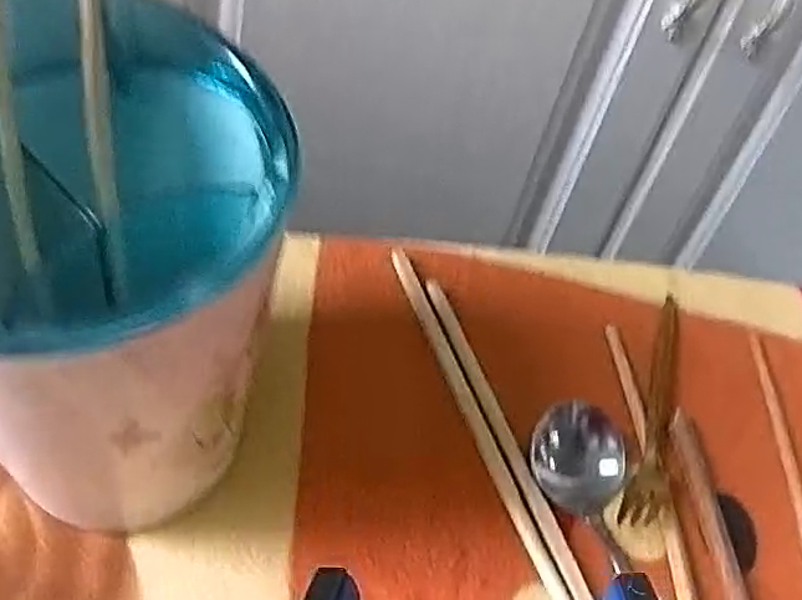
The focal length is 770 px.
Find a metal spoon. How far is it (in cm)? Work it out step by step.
Location: (573, 450)
Opposite edges: (541, 489), (623, 485)
Apparent span = sqrt((623 - 541)^2 + (489 - 485)^2) = 82 px
Actual span: about 3.1 cm
Depth = focal length * actual span / apparent span = 770 * 3.1 / 82 = 29.1 cm
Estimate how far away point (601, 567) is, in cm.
27.5
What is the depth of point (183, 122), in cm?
20.5
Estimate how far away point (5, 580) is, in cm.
21.5
